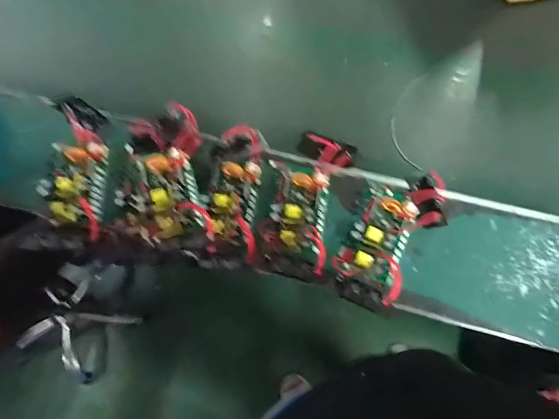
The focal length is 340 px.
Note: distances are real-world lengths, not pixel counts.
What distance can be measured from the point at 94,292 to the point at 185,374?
20.25 inches

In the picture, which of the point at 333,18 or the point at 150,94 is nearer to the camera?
the point at 333,18

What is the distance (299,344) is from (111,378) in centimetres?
79.1

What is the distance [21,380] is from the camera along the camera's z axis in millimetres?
1523

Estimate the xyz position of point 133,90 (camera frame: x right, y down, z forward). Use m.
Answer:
(-0.575, -0.476, 1.450)

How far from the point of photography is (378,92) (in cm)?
118.2

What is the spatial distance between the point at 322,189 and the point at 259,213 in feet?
0.508

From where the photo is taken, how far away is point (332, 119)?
4.423 ft

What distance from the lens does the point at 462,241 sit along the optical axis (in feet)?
2.327

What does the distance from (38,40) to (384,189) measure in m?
1.449

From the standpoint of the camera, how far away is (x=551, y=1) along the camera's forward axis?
38.92 inches

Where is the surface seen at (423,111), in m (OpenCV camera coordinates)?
(0.503, -0.343, 1.151)

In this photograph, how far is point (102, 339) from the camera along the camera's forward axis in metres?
1.463

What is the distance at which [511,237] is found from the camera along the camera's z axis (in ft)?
2.262

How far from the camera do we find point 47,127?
3.622 ft

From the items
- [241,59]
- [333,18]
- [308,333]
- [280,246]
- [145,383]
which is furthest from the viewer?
[145,383]

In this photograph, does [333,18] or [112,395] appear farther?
[112,395]

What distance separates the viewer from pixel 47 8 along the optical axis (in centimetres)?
136.4

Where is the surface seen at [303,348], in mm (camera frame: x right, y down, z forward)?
(87, 485, 1201)

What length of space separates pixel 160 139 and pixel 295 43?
66.1 centimetres

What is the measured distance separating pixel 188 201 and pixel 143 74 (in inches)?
35.77

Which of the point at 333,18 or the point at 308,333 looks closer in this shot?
the point at 333,18

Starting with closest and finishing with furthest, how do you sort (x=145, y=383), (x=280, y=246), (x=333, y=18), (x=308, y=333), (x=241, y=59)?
(x=280, y=246) < (x=333, y=18) < (x=308, y=333) < (x=241, y=59) < (x=145, y=383)
